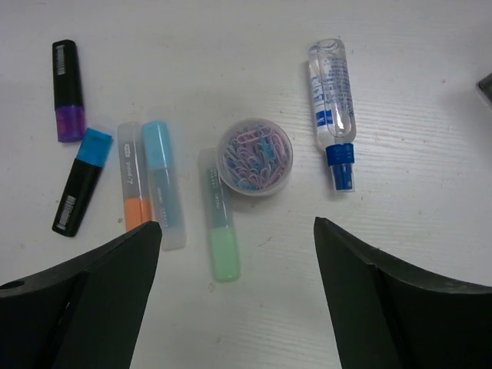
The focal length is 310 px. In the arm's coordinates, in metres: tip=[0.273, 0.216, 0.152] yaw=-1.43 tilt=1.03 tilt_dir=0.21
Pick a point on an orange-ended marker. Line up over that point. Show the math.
Orange-ended marker: at (131, 147)
Spot straight below the gripper: (260, 228)
Error right in the picture ≈ -0.118 m
Error up in the picture ≈ 0.076 m
Picture right, in the arm's axes = (cos(yaw), sin(yaw)) = (cos(-1.43), sin(-1.43)) = (0.140, -0.990)
Picture up, in the arm's axes = (-sin(yaw), cos(yaw)) = (0.990, 0.140)
Move = error right × picture right + error up × picture up = -0.118 × (0.140, -0.990) + 0.076 × (0.990, 0.140) = (0.059, 0.127) m
Target = tip + move = (0.273, 0.216) + (0.059, 0.127) = (0.332, 0.343) m
Distance to move = √(0.059² + 0.127²) = 0.140 m
Lined up to begin with (within 0.02 m)? 0.140 ≥ 0.02, so no
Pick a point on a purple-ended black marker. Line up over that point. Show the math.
Purple-ended black marker: at (67, 86)
Spot straight below the gripper: (260, 228)
Error right in the picture ≈ -0.184 m
Error up in the picture ≈ 0.139 m
Picture right, in the arm's axes = (cos(yaw), sin(yaw)) = (cos(-1.43), sin(-1.43)) = (0.140, -0.990)
Picture up, in the arm's axes = (-sin(yaw), cos(yaw)) = (0.990, 0.140)
Move = error right × picture right + error up × picture up = -0.184 × (0.140, -0.990) + 0.139 × (0.990, 0.140) = (0.112, 0.202) m
Target = tip + move = (0.273, 0.216) + (0.112, 0.202) = (0.385, 0.418) m
Distance to move = √(0.112² + 0.202²) = 0.231 m
Lined up to begin with (within 0.02 m)? 0.231 ≥ 0.02, so no
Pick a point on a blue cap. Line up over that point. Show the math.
Blue cap: at (94, 147)
Spot straight below the gripper: (260, 228)
Error right in the picture ≈ -0.153 m
Error up in the picture ≈ 0.077 m
Picture right, in the arm's axes = (cos(yaw), sin(yaw)) = (cos(-1.43), sin(-1.43)) = (0.140, -0.990)
Picture up, in the arm's axes = (-sin(yaw), cos(yaw)) = (0.990, 0.140)
Move = error right × picture right + error up × picture up = -0.153 × (0.140, -0.990) + 0.077 × (0.990, 0.140) = (0.055, 0.162) m
Target = tip + move = (0.273, 0.216) + (0.055, 0.162) = (0.328, 0.378) m
Distance to move = √(0.055² + 0.162²) = 0.171 m
Lined up to begin with (within 0.02 m)? 0.171 ≥ 0.02, so no
